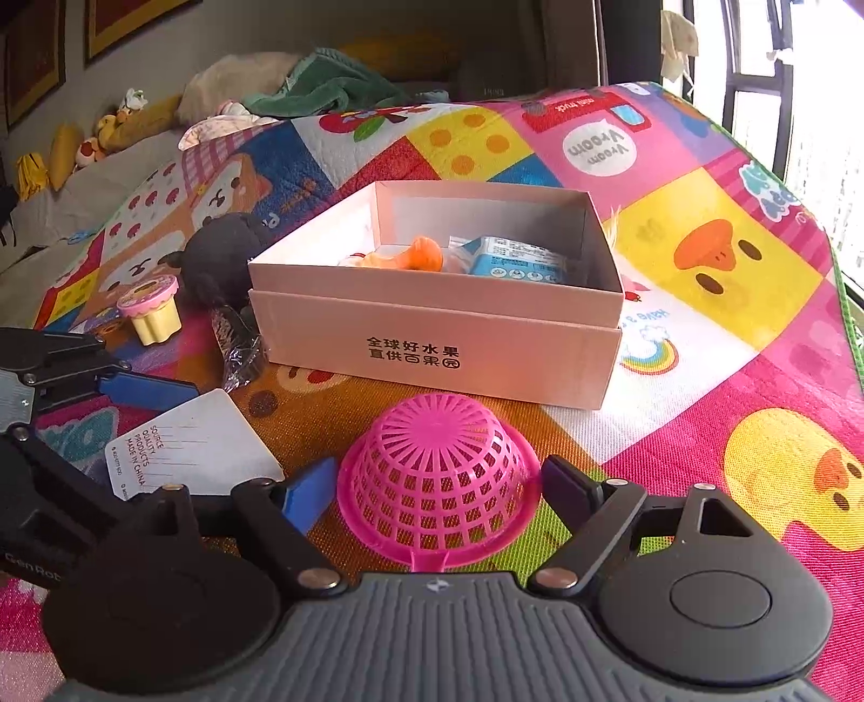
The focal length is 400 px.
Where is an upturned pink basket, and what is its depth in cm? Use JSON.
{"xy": [437, 480], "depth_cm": 12.1}
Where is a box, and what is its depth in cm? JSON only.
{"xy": [432, 346], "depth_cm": 20.1}
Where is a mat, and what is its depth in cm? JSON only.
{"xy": [701, 335], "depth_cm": 25.9}
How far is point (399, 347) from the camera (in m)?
0.206
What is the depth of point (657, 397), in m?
0.210
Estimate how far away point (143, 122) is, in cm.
88.7
